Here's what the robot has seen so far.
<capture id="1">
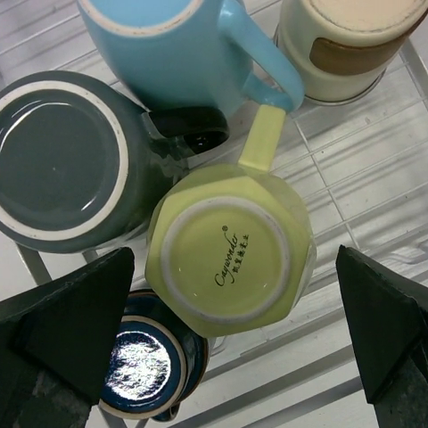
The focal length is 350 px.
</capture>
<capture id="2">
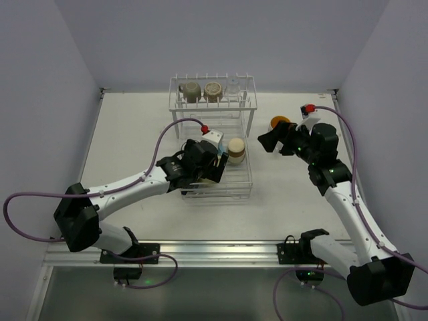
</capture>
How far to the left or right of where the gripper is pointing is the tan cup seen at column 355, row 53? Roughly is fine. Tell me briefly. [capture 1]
Something like 0.06 m right.
